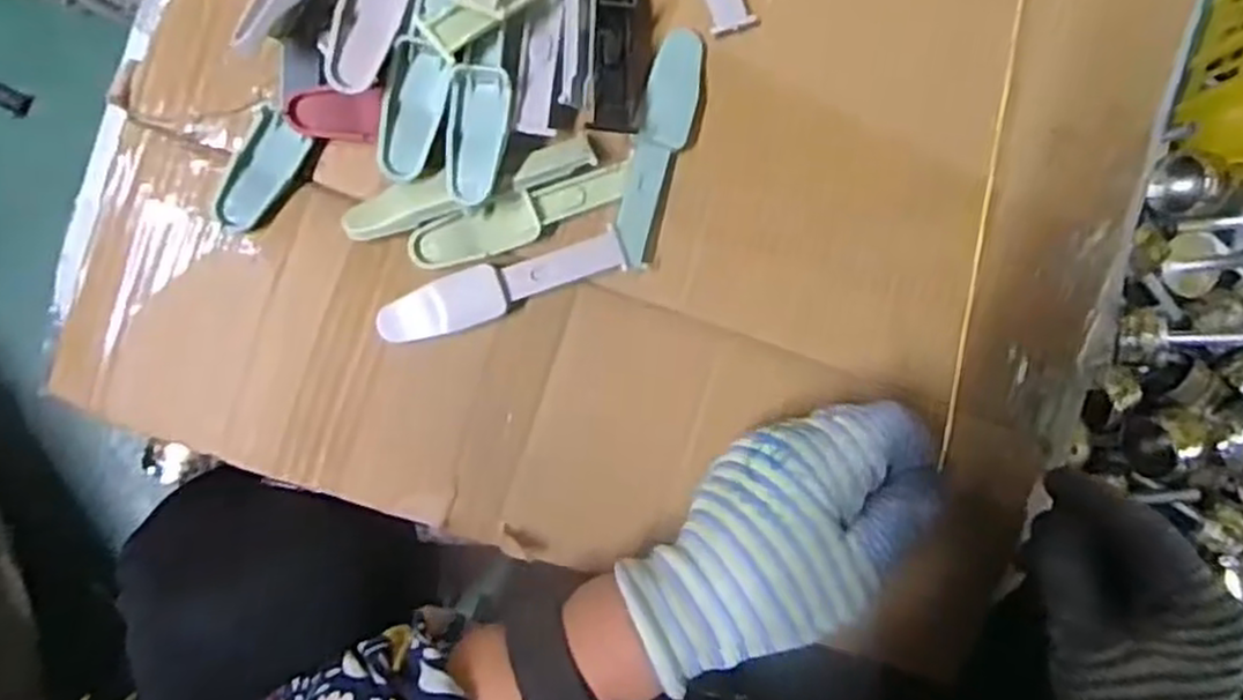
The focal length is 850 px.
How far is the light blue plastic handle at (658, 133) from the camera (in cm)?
36.6
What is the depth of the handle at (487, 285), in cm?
35.5
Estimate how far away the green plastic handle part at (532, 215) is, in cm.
35.8
